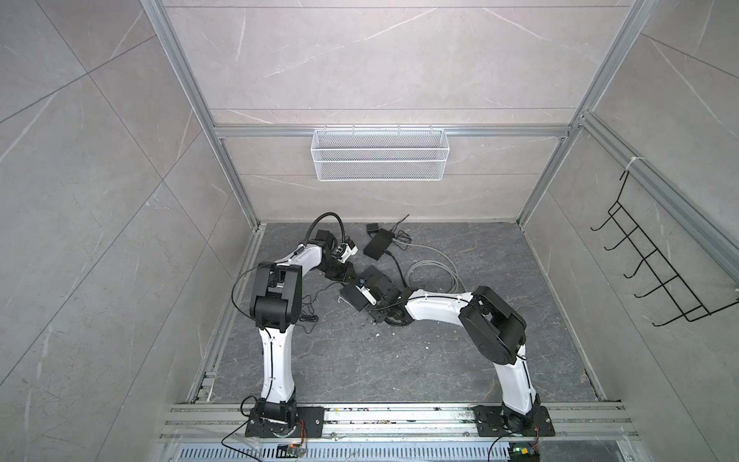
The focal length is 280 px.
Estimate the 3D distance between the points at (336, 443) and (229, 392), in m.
0.34
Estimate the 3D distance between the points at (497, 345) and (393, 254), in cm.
64.3
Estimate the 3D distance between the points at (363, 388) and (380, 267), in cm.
42.9
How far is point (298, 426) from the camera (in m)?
0.74
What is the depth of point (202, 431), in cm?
73.7
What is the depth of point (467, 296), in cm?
57.7
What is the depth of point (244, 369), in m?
0.84
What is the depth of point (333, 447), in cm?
71.5
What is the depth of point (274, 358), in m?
0.61
